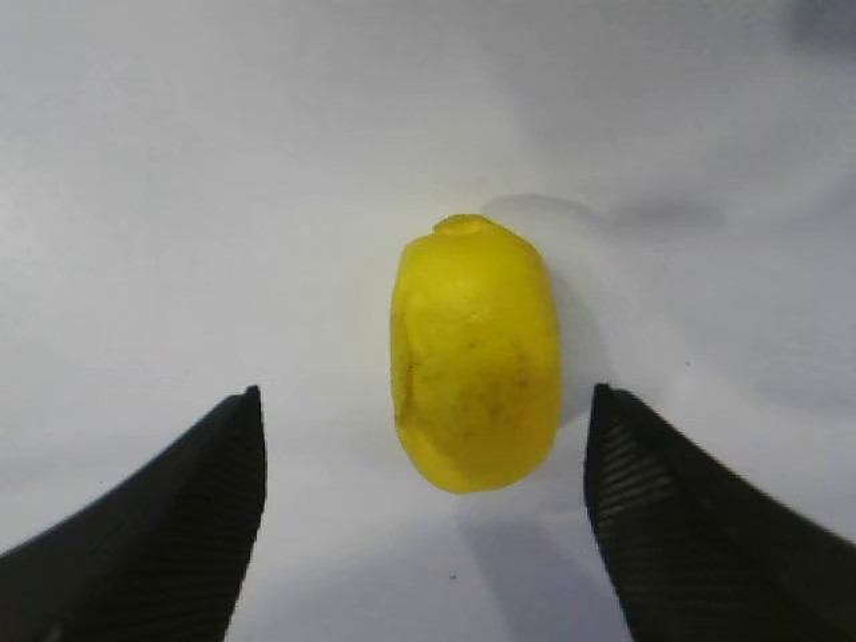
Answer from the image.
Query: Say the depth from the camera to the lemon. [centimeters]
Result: 14.2 centimetres
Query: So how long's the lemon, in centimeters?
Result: 6.5 centimetres
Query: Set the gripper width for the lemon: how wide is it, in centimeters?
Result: 3.9 centimetres
